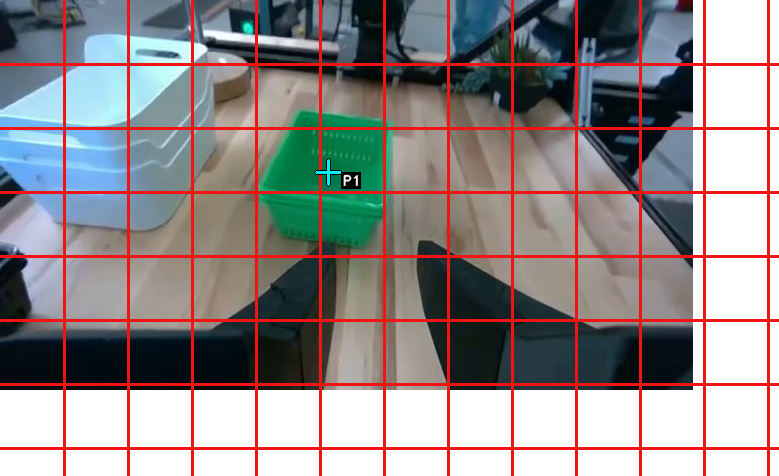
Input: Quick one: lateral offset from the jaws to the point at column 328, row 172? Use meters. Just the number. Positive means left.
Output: 0.037
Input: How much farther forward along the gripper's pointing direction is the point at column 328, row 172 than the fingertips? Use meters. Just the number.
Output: 0.335
